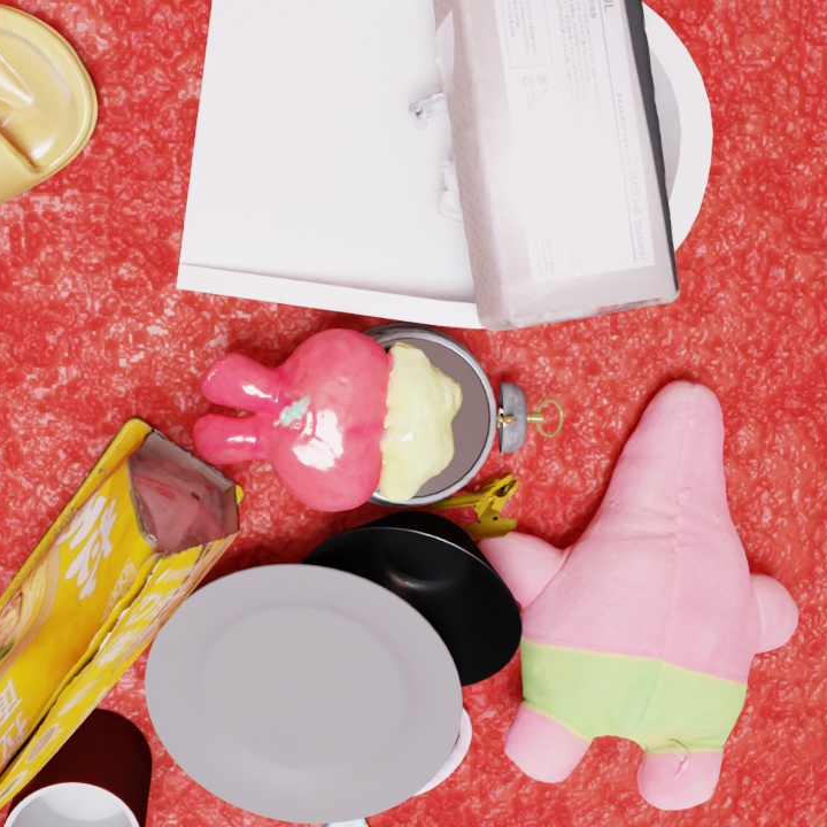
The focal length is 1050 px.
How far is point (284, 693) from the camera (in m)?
0.588
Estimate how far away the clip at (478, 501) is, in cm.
59.9
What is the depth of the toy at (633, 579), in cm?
59.6
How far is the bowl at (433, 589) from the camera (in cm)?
58.6
